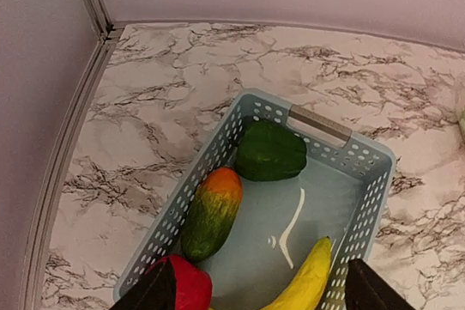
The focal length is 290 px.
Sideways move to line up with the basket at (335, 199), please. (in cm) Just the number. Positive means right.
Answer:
10.5
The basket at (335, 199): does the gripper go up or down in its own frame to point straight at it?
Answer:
down
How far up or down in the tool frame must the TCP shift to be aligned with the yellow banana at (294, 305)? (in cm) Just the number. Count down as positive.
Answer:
17.6
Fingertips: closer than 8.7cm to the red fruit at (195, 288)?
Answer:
No.
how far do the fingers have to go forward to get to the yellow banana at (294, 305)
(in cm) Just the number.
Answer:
8.9
